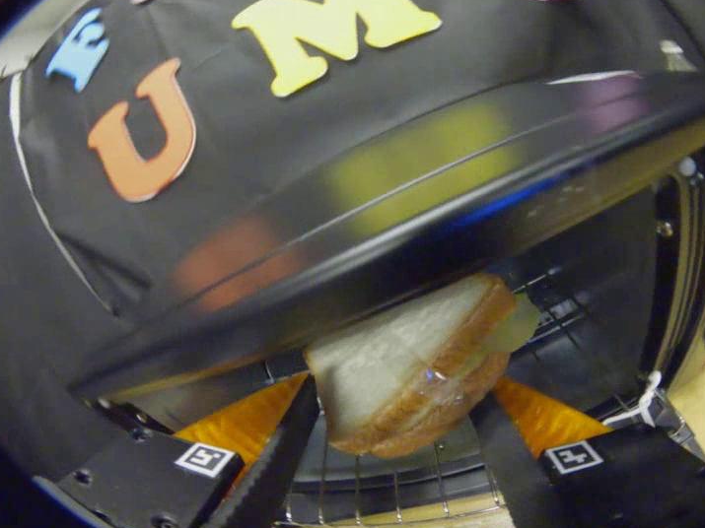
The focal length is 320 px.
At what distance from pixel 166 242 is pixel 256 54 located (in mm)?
518

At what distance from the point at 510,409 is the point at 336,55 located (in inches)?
26.71

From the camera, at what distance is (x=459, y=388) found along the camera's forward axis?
0.378 feet

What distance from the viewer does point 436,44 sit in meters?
0.467

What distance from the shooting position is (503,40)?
0.430 metres

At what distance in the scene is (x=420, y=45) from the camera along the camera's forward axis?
47.4 centimetres

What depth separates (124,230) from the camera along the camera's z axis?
666 millimetres

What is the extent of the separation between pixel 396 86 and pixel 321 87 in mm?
144

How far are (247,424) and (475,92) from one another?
641 millimetres

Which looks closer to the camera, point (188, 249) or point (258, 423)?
point (258, 423)

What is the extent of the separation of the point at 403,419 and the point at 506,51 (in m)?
0.690

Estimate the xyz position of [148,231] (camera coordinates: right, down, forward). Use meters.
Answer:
(-0.495, -0.088, 0.663)

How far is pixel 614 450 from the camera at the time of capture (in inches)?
2.04

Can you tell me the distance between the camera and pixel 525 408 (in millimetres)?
99

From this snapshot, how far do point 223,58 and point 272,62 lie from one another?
13.1cm

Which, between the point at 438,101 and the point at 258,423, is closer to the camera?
the point at 258,423

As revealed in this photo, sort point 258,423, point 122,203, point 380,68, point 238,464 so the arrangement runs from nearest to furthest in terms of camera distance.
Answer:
point 238,464 → point 258,423 → point 380,68 → point 122,203

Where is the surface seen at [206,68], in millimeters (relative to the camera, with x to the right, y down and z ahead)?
(-347, -494, 539)

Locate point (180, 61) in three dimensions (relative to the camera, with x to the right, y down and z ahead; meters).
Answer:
(-0.433, -0.542, 0.534)

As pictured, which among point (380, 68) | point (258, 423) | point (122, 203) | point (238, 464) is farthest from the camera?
point (122, 203)

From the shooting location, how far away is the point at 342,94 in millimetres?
536

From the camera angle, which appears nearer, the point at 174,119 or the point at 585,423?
the point at 585,423

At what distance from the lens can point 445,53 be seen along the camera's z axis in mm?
471
